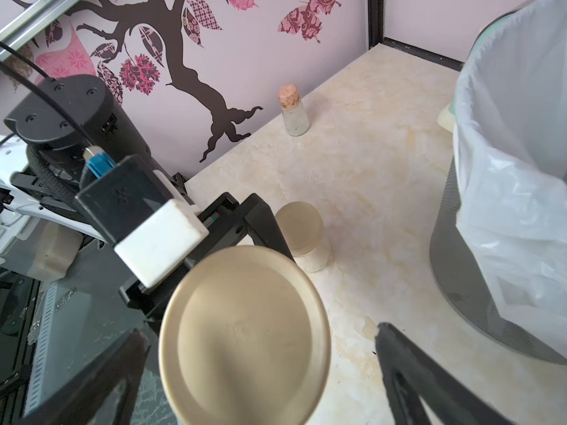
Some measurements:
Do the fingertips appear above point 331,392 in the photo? Yes.
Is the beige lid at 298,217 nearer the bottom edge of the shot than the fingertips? No.
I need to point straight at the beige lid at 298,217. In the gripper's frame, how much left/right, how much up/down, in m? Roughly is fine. Right 0.06 metres / down 0.10 metres.
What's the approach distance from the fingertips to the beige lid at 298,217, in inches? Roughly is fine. ~11 inches.
